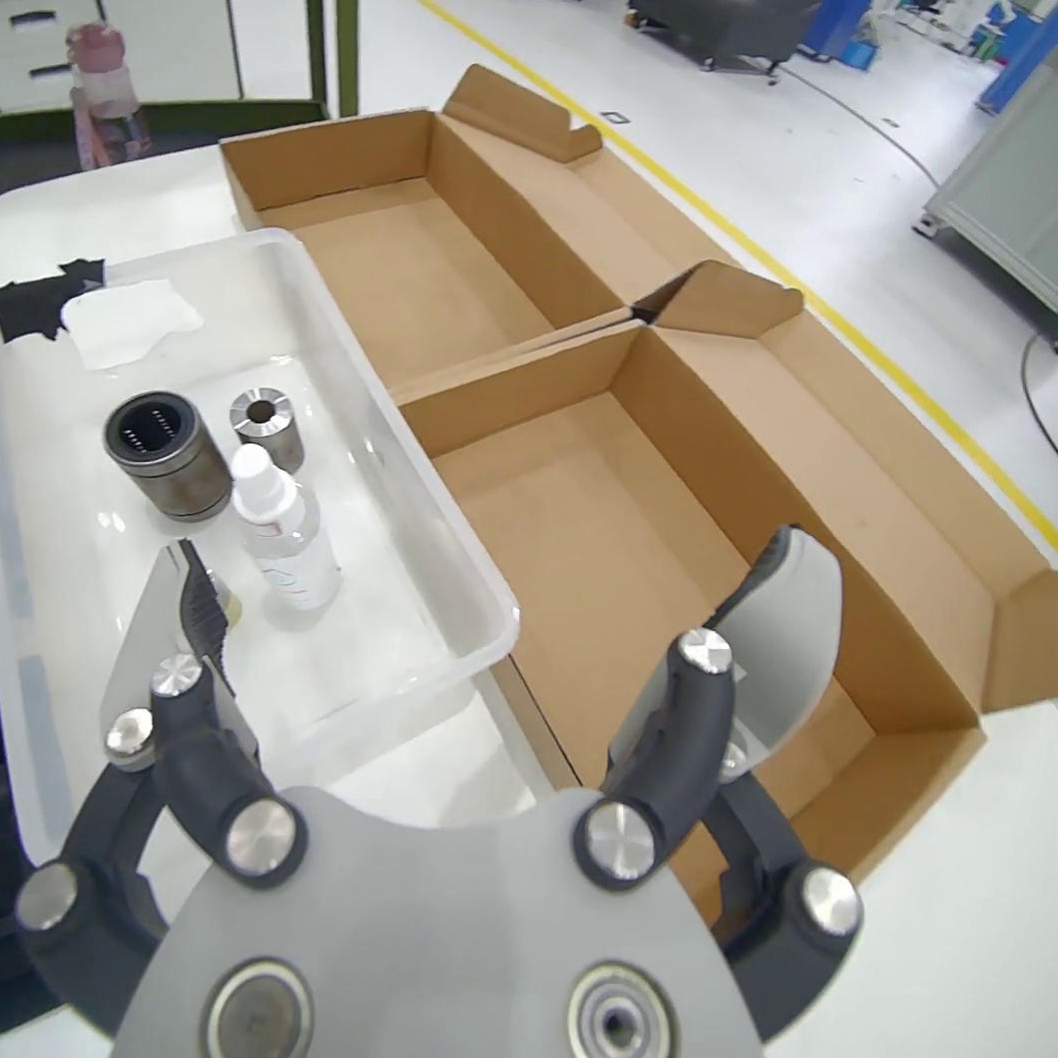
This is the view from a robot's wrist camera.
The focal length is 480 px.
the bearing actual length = 8.3 cm
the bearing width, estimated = 4.9 cm
